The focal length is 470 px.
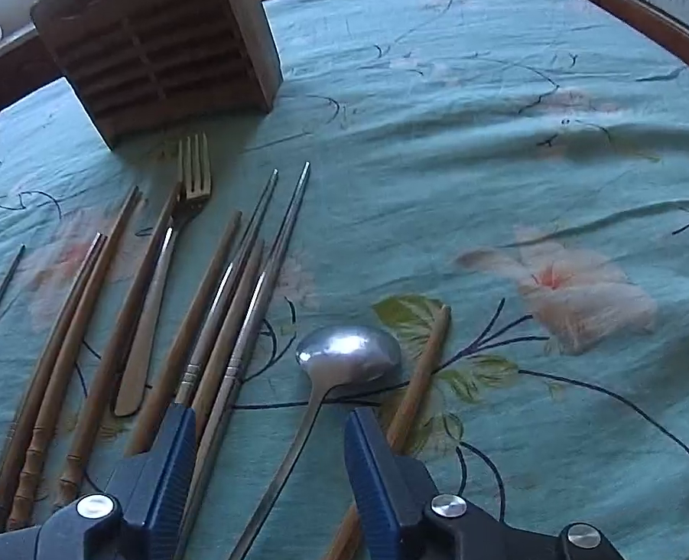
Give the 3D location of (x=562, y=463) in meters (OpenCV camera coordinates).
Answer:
(0.067, 0.052, 0.121)

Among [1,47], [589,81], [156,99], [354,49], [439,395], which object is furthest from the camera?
[1,47]

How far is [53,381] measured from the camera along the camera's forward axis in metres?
0.170

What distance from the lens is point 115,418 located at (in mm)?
160

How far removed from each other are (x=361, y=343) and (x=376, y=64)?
0.239 meters

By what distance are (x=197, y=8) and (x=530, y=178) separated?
216mm

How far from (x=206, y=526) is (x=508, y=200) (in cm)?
17.3

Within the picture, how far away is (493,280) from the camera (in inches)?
6.70

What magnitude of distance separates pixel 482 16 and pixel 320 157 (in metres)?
0.244

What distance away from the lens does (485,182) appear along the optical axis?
0.206m

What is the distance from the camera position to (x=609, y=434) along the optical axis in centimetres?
12.3

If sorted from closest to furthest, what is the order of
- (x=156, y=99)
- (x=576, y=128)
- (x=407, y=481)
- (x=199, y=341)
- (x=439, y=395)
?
(x=407, y=481)
(x=439, y=395)
(x=199, y=341)
(x=576, y=128)
(x=156, y=99)

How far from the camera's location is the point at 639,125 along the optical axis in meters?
0.216

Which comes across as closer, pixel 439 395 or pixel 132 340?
pixel 439 395

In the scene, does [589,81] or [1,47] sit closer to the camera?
[589,81]

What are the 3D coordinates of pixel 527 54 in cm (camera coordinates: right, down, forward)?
(13.6, -15.8, 29.0)

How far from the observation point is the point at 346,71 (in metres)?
0.317

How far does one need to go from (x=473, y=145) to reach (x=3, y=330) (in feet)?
0.882

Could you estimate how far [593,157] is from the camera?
20.5 centimetres

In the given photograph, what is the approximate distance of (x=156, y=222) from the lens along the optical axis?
0.239 meters

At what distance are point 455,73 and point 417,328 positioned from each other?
0.200 metres

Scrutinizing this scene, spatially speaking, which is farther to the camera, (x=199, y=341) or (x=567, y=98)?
(x=567, y=98)

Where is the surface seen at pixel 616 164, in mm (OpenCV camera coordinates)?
(137, -56, 200)
